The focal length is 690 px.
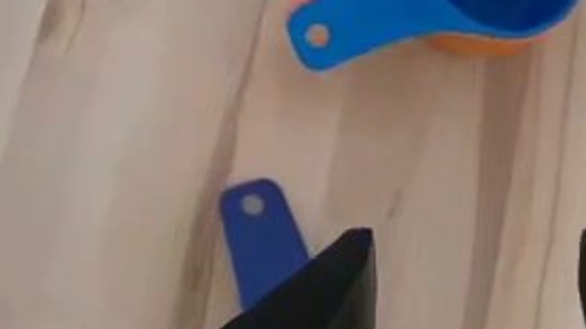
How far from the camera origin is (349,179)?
33.5 cm

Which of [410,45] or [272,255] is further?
[410,45]

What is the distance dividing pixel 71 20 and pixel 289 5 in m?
0.098

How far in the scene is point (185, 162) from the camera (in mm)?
328

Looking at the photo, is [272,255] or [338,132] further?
[338,132]

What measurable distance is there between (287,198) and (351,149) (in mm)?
38

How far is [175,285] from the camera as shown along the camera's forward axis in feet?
1.063

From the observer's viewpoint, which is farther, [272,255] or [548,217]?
[548,217]

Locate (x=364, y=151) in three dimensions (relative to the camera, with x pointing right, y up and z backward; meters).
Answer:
(0.036, 0.006, -0.336)

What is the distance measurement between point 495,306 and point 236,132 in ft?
0.505

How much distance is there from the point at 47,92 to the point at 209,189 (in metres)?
0.081

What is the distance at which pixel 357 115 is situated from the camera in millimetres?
337

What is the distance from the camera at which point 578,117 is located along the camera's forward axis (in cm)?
34.8

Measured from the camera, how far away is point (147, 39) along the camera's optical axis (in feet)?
1.083

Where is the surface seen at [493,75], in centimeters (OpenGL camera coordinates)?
(10.5, 4.7, -34.5)

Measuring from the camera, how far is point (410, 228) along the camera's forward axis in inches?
13.22

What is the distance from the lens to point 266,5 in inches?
13.24

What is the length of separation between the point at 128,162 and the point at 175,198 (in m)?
0.026

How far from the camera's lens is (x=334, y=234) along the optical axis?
1.089 ft

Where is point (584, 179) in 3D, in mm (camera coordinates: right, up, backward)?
(156, -8, -346)

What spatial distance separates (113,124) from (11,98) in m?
0.043
